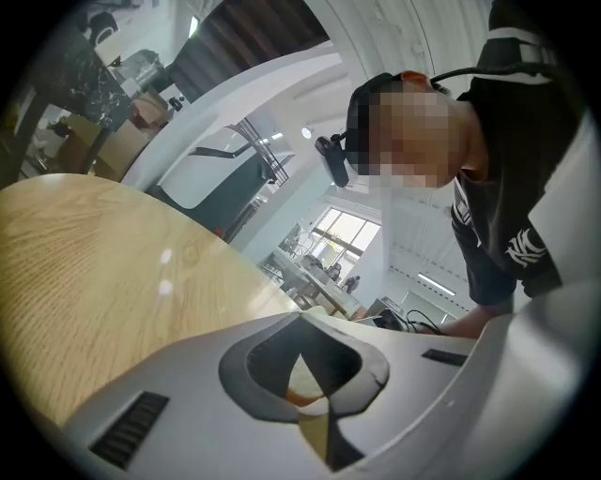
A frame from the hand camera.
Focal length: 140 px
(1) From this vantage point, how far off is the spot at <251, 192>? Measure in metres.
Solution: about 1.092 m
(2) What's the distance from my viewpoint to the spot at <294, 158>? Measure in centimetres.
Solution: about 668.5 cm
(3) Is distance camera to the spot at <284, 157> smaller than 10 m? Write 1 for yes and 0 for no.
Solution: 1
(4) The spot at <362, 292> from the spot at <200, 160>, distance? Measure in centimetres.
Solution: about 527.3 cm
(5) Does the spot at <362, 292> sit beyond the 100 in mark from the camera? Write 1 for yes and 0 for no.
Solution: 1
